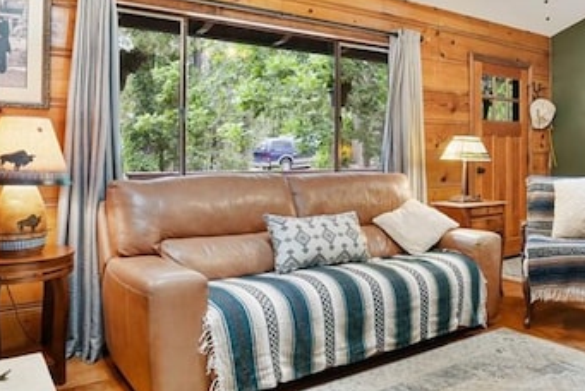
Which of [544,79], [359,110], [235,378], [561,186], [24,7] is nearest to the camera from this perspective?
[235,378]

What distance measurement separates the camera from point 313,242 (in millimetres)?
2953

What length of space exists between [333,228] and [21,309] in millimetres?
1730

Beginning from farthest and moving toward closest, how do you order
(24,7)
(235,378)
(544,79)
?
(544,79) > (24,7) > (235,378)

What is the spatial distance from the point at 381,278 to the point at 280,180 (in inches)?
37.8

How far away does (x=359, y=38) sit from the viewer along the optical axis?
158 inches

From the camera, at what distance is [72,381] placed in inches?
105

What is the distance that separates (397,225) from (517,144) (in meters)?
2.64

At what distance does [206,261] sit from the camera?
281 centimetres

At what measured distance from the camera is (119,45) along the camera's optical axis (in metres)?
3.10

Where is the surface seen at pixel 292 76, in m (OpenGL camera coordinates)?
(0.01, 0.90, -3.80)

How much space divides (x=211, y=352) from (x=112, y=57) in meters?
1.73

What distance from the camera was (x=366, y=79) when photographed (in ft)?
13.7

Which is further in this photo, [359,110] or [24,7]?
[359,110]

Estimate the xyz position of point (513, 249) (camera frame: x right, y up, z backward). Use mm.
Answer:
(2313, -557, -5199)

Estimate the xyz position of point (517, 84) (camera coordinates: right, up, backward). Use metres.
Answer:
(2.42, 1.19, -5.23)

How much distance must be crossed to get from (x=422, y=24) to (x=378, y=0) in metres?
0.55

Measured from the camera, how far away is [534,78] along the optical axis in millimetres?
5350

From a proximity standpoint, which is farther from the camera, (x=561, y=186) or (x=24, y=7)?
(x=561, y=186)

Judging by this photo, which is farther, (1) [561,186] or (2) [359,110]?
(2) [359,110]

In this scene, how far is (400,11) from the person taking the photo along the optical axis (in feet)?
13.8

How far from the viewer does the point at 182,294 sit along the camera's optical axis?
87.1 inches

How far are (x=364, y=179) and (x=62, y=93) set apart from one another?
6.41ft
